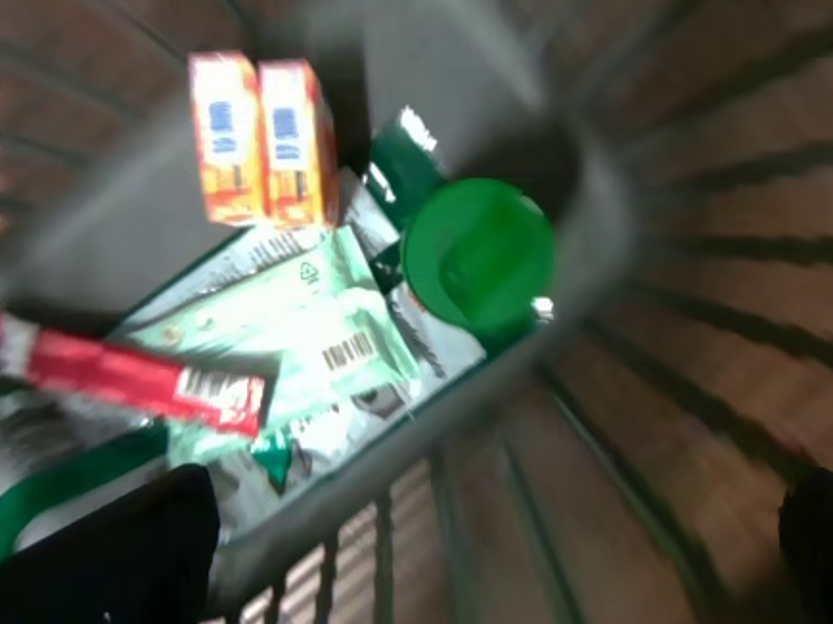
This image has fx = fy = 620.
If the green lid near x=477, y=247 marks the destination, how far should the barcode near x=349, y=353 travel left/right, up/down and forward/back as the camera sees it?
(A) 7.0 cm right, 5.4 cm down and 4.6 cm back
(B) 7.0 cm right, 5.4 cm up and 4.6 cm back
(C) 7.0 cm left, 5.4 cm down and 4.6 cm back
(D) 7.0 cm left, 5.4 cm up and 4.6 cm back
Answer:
(B)
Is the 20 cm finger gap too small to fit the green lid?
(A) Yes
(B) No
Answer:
(B)
